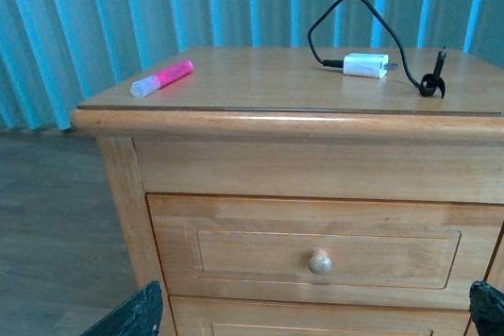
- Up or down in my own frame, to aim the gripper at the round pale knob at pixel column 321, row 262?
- Down
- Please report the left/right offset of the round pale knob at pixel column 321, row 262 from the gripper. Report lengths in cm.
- Right: 3.6 centimeters
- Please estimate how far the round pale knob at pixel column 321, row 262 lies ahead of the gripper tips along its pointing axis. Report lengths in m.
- Roughly 0.238 meters
